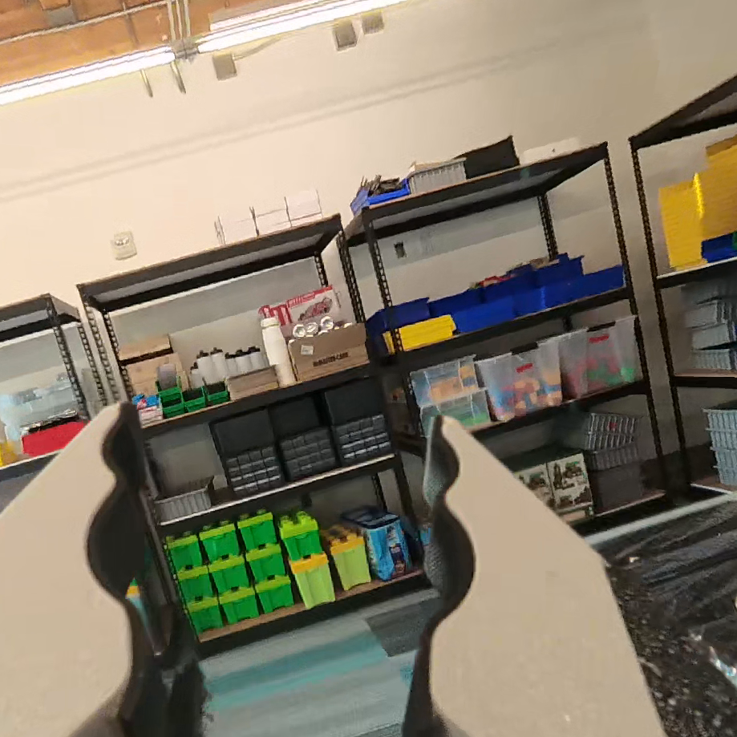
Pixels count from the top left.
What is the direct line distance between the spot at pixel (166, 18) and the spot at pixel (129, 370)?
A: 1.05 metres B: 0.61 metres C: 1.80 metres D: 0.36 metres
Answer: C
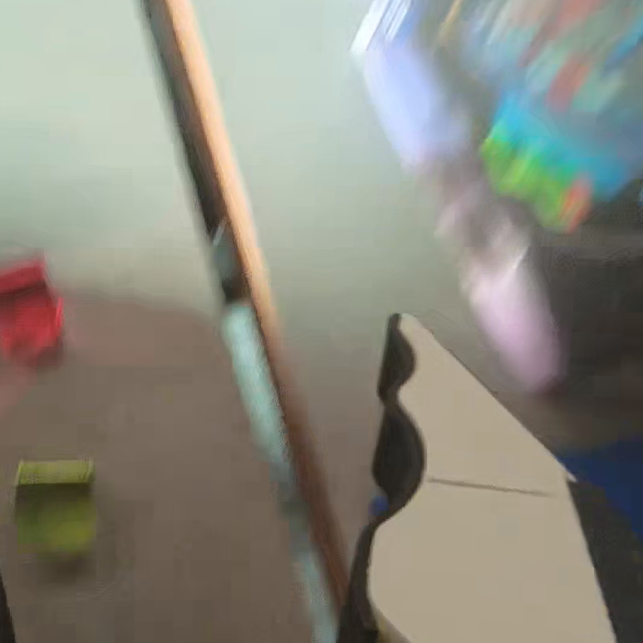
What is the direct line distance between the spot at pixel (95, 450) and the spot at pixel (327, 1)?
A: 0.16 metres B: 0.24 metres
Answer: B
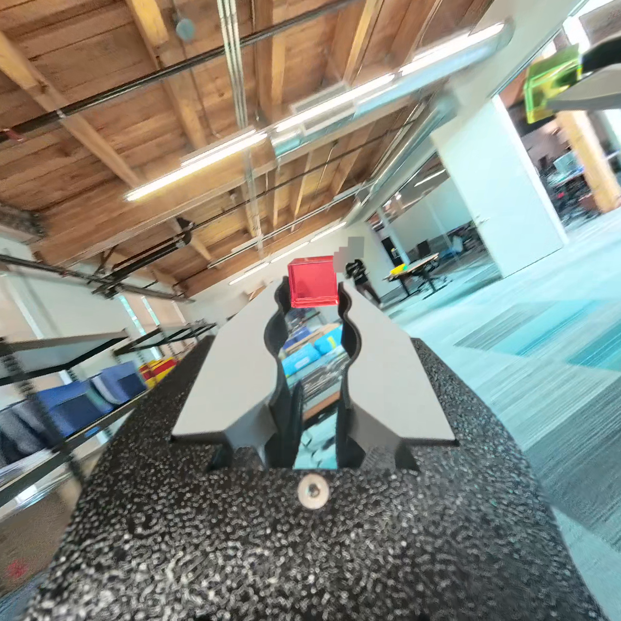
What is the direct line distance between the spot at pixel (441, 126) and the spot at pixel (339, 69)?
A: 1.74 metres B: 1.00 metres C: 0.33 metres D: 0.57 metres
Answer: A
